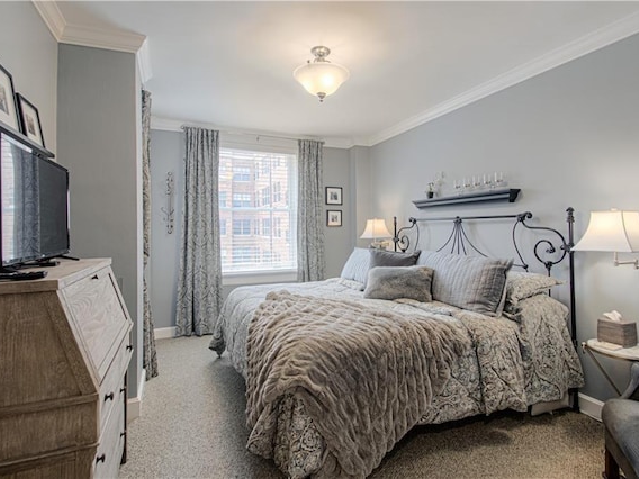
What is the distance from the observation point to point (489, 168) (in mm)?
3242

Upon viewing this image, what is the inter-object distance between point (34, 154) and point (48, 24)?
4.30 ft

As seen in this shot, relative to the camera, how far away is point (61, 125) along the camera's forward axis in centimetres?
238

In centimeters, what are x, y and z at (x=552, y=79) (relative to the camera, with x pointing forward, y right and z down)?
(269, 180, -123)

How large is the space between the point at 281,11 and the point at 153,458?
107 inches

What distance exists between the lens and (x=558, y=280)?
8.47 ft

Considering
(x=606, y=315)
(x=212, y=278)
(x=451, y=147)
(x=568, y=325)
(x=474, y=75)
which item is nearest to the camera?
(x=606, y=315)

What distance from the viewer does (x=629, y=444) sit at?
4.74 feet

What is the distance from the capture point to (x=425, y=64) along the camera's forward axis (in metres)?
2.85

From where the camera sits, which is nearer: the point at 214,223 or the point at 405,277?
the point at 405,277

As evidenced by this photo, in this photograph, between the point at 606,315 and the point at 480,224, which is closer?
the point at 606,315

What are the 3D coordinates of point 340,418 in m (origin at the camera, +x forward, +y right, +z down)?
(1.64, 0.10, 0.83)

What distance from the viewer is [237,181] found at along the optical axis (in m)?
4.82

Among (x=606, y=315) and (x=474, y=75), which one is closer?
(x=606, y=315)

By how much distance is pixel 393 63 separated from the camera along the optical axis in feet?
9.26

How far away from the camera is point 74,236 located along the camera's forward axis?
2419 mm

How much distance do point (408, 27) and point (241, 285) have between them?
354cm

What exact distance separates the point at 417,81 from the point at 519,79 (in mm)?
826

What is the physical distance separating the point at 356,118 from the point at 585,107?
2.35 meters

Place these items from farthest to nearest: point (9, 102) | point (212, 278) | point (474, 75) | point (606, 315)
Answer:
point (212, 278) > point (474, 75) > point (606, 315) > point (9, 102)

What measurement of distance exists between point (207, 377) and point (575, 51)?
3861 millimetres

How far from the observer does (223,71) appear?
299 cm

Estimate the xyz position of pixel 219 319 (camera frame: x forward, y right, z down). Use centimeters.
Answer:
(348, -96, 78)
